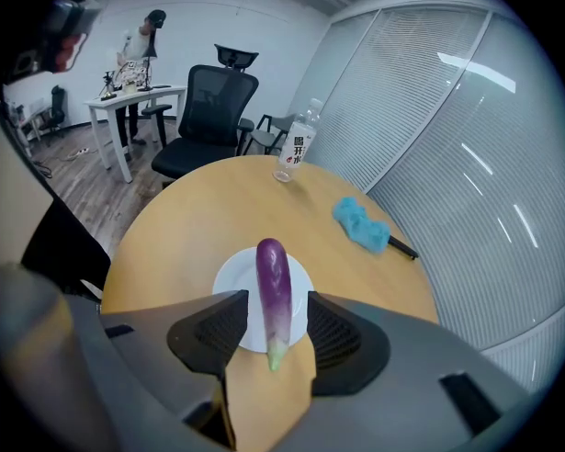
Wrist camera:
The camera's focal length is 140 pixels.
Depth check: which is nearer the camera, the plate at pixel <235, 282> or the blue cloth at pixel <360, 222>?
the plate
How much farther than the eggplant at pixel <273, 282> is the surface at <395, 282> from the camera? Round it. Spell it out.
seventeen centimetres
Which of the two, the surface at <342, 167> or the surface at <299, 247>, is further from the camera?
the surface at <342, 167>
